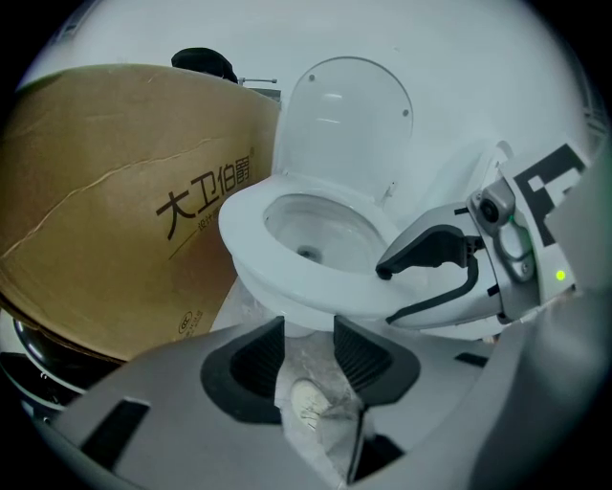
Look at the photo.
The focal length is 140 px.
From the camera's viewpoint, the closer of the spot at column 394, row 196 and the spot at column 249, row 172 is the spot at column 249, row 172.
Of the spot at column 329, row 210 and the spot at column 409, row 184, the more remote from the camera is the spot at column 409, row 184.
From the lens, the spot at column 369, row 352 is about six centimetres away.
The spot at column 186, row 320 appears at a camera distance of twenty-nine centimetres.
Seen from the camera, the spot at column 252, row 153 lies at a depth of forty-two centimetres.
From the spot at column 369, row 352 to the spot at column 394, row 196 it is eighty centimetres.
